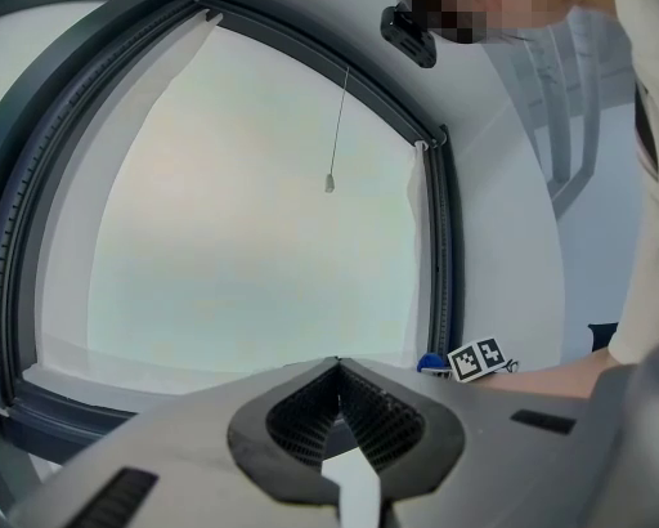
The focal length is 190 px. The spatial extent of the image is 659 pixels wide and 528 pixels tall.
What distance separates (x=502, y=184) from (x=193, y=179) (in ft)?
2.33

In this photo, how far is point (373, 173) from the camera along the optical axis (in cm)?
45.0

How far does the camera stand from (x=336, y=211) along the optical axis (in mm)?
378

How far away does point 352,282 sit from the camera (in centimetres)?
38.5

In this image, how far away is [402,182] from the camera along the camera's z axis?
51.1 centimetres

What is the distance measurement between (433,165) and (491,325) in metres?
0.51

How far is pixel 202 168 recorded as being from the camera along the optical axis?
0.824 ft

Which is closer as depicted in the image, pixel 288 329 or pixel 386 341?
pixel 288 329

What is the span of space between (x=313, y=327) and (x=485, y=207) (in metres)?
0.55

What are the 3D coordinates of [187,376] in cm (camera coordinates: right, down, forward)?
(-20.1, 15.9, 21.8)

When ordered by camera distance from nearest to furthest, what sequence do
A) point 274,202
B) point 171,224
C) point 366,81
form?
point 171,224, point 274,202, point 366,81

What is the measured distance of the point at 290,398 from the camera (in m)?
0.07

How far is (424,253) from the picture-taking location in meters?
0.52

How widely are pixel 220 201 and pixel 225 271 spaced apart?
105 millimetres

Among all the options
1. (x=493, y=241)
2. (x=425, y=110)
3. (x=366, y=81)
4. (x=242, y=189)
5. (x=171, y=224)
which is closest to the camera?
(x=171, y=224)

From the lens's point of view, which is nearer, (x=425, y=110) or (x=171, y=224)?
(x=171, y=224)

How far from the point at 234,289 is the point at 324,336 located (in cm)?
17.7

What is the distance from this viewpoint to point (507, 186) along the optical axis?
15.50 inches

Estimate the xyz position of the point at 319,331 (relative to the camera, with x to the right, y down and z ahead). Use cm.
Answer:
(-1.8, 12.1, 33.8)

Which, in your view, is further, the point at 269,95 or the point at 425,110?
the point at 425,110

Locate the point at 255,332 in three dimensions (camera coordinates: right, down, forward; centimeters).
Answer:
(-11.3, 10.5, 28.0)

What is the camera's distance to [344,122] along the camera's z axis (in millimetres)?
414

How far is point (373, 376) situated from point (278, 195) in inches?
12.18
